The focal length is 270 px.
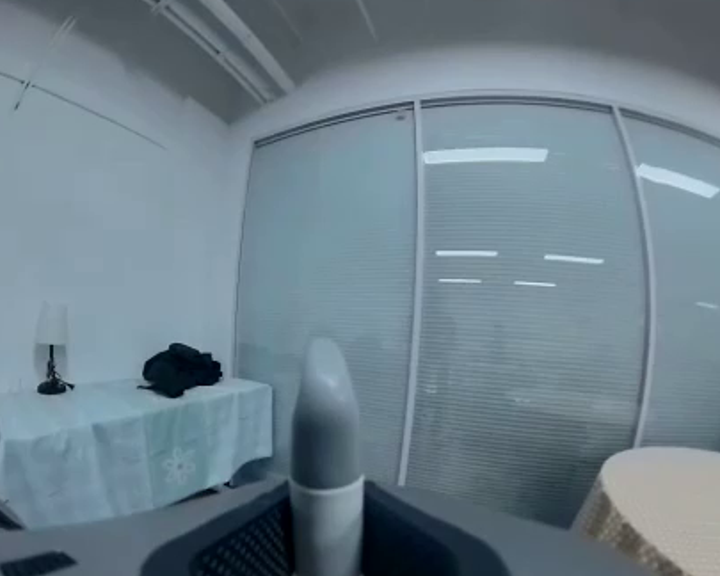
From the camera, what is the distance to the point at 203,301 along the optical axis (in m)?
1.556

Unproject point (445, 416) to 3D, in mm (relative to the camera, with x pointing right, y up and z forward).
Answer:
(391, -555, 1075)

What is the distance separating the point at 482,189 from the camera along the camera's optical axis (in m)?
1.222

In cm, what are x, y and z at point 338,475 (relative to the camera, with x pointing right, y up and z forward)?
(-0.6, -5.7, 6.9)

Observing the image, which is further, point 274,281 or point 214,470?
point 274,281

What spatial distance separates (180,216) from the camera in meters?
1.446

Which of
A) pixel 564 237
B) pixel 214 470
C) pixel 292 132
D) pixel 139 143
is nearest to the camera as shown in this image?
pixel 214 470

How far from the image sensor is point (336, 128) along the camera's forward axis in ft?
5.068

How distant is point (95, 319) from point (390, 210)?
1.535m

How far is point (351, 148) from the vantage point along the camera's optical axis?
4.869 ft

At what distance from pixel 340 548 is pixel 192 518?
0.166 ft

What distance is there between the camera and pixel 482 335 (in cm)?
110.4

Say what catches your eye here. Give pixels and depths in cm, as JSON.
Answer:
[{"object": "broom handle", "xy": [328, 477], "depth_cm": 6.8}]

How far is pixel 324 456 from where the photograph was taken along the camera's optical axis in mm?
68

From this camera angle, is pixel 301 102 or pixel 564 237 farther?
pixel 301 102

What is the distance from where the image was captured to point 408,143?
4.543 feet

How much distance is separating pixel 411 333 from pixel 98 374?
1535mm

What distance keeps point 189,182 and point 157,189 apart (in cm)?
24.1
